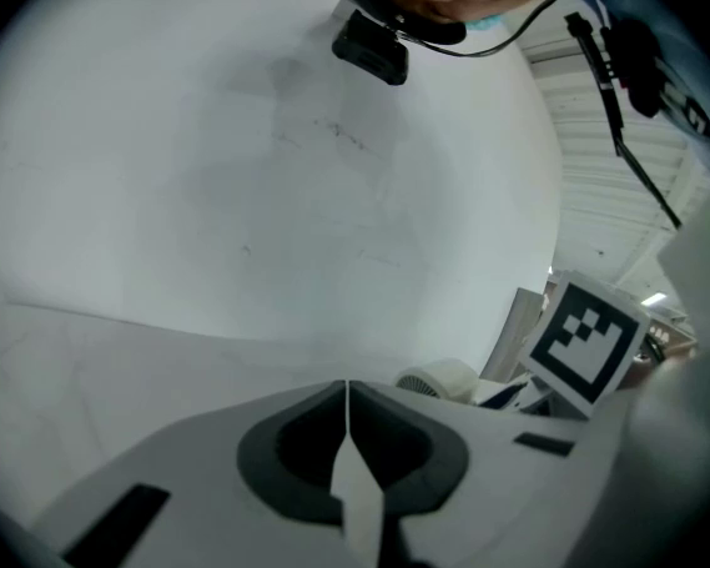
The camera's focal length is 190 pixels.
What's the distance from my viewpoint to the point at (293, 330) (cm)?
about 25.3 centimetres
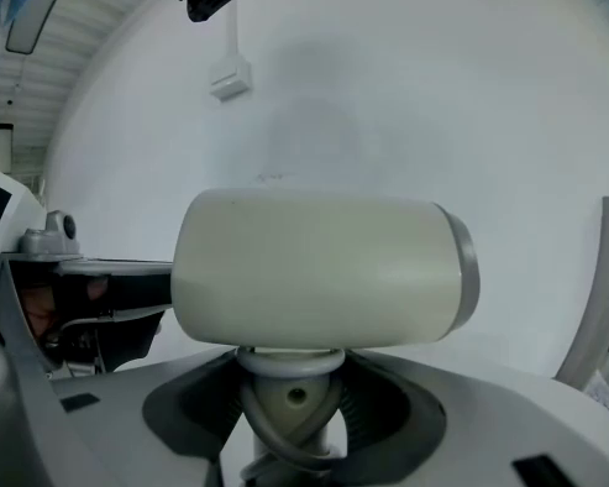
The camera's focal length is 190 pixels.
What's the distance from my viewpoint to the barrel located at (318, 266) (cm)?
about 6.0 centimetres
